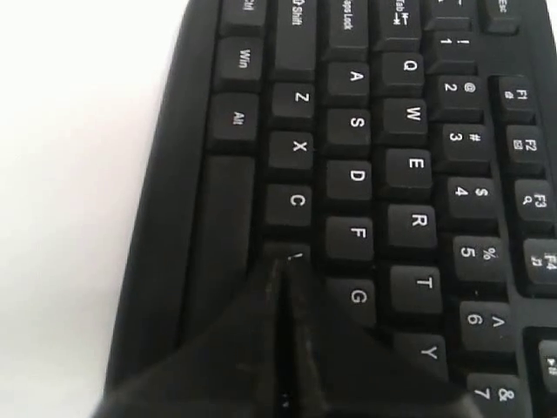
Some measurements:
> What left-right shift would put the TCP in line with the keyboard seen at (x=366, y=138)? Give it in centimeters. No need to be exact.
3 centimeters right.
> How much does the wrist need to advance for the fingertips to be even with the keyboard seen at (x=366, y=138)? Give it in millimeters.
About 38 millimeters.
